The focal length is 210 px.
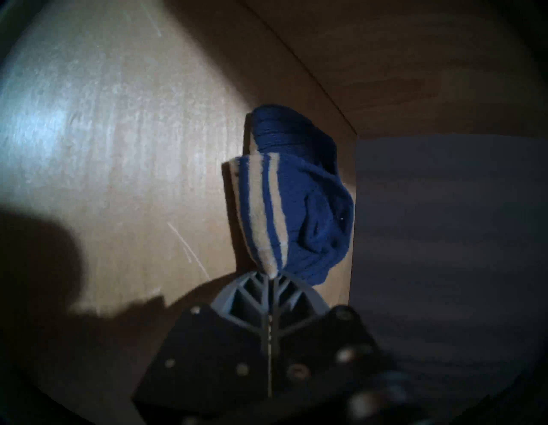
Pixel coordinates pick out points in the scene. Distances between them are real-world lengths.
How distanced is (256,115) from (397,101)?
0.185 meters

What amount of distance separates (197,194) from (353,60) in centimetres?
16.0

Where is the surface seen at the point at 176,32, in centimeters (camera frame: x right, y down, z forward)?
(-3.9, -7.3, 7.2)

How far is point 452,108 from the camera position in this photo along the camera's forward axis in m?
0.188

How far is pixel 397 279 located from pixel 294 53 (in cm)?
85.5

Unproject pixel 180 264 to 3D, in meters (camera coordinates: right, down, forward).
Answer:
(-0.037, 0.022, 0.084)

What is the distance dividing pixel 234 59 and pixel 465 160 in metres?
0.873

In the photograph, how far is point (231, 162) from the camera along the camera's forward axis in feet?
0.330

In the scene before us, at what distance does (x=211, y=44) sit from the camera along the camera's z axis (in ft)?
0.287

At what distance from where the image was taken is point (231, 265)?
10.8cm

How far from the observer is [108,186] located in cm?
6.0

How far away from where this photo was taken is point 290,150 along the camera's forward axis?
0.419ft

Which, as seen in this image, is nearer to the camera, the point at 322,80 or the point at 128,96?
the point at 128,96

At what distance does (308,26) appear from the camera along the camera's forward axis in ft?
0.389

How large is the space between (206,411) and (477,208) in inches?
36.34

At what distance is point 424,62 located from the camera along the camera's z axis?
0.429 feet

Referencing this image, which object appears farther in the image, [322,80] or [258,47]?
[322,80]

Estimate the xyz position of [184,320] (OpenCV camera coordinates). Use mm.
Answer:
(-30, 38, 68)

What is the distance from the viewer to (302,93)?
0.165 meters

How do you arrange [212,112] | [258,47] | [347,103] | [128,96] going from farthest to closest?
[347,103]
[258,47]
[212,112]
[128,96]

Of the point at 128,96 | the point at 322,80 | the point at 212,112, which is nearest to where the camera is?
the point at 128,96

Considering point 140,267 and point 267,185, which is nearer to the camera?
point 140,267
